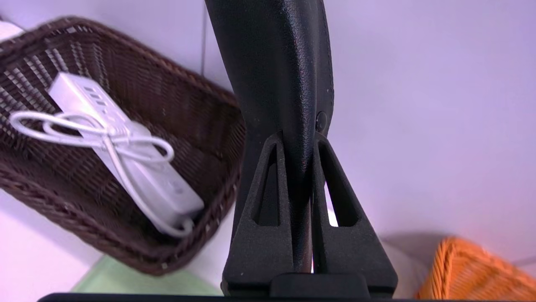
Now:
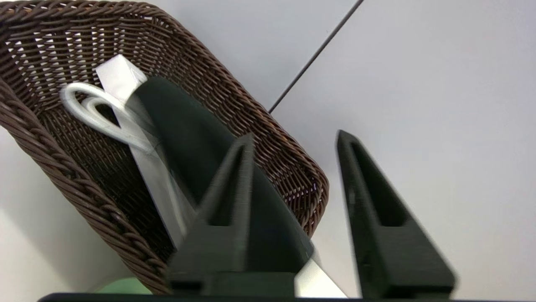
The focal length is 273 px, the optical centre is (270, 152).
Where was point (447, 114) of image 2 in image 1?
[335, 20]
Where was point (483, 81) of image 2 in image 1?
out of view
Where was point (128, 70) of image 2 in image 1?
[73, 84]
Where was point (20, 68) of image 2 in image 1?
out of view
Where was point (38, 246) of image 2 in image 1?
[54, 240]
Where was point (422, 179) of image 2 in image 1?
[345, 92]
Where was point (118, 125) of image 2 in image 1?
[78, 133]
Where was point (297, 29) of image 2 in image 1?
out of view
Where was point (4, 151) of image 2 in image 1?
hidden
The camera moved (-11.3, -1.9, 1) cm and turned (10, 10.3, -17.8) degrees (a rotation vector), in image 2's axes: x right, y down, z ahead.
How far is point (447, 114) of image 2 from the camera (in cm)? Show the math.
In image 1: (335, 20)
Lens distortion: small
Without the rotation = (335, 20) rotated by (-10, -10.3, 17.8) degrees = (310, 94)
Disparity in x = 310 - 447 = -137 px
Pixels from centre = 310 - 270 = 40 px
Depth = (focal length * move right - pixels from centre * move ahead) / disparity = (273 * (-11.3) - 40 * 1) / (-137) = (-3084.9 - 40) / (-137) = -3124.9 / (-137) = 22.8 cm
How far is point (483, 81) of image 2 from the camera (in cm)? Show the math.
In image 1: out of view, so can't triangulate
Depth by eye: about 20.5 cm
